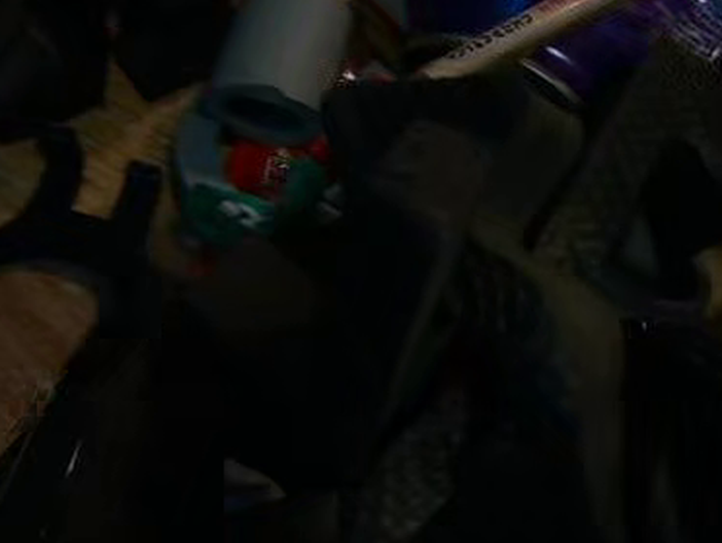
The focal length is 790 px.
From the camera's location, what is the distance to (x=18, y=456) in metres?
0.07

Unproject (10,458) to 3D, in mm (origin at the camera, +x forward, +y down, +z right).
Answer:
(80, 19, -35)

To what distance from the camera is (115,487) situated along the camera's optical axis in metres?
0.08

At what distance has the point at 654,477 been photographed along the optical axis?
88 millimetres

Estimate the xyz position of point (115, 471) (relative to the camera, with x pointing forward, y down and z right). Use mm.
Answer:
(79, 20, -24)

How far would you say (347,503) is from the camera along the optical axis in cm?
8.7

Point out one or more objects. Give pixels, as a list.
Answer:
- grey tape roll [273, 69]

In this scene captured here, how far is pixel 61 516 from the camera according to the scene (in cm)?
6.7

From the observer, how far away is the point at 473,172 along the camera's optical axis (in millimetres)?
90

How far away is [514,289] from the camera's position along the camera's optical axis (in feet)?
0.27

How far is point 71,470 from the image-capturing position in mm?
71
